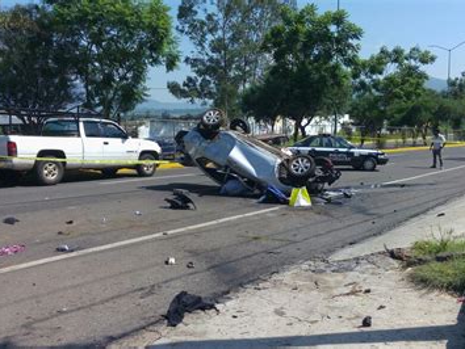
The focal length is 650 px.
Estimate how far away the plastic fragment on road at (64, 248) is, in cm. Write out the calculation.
Endpoints: (55, 248), (75, 248)
True size ~ 27.3 cm
Size in pixels = 75 - 55 = 20 px
Depth = focal length * true size / size in pixels = 650 * 27.3 / 20 = 887.2 cm
